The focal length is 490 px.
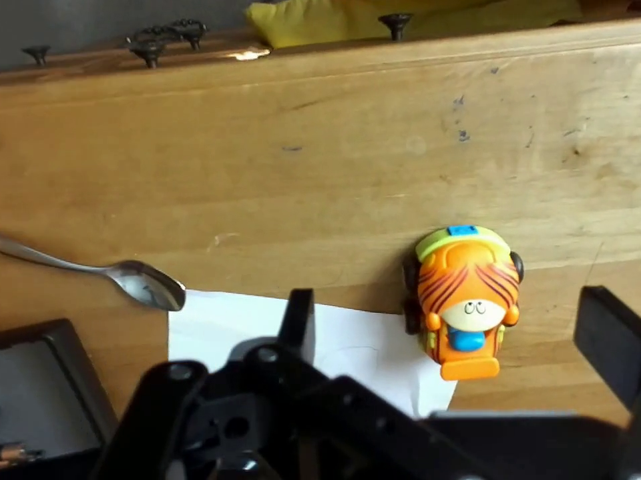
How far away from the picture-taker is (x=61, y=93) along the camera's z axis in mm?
367

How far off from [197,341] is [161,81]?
9.02 inches

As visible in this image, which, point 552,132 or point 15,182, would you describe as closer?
point 552,132

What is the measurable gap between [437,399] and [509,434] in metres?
0.426

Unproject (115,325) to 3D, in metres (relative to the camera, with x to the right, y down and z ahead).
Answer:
(-0.183, 0.077, 0.456)

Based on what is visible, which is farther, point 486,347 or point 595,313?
point 486,347

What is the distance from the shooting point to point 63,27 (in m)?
1.054

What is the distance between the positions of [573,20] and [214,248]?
330 millimetres

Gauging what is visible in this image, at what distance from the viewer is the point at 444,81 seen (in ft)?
1.135

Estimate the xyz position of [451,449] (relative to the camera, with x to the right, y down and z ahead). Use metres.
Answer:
(0.020, 0.033, 0.075)

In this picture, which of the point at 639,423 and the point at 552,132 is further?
the point at 552,132

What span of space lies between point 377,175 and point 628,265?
0.239m

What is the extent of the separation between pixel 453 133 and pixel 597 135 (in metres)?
0.111

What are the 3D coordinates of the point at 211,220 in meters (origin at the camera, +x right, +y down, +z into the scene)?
(-0.087, -0.016, 0.402)

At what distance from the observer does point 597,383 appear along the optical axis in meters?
0.475

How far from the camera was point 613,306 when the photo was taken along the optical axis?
0.441ft

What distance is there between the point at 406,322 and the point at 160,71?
27.8 centimetres

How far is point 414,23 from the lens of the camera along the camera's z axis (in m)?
0.445

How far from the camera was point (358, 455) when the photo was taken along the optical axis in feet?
0.262

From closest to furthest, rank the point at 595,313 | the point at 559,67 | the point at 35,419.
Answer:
1. the point at 595,313
2. the point at 559,67
3. the point at 35,419

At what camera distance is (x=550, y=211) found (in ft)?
1.277

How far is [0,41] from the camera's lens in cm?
107.0

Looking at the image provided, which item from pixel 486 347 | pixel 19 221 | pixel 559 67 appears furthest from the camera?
pixel 19 221
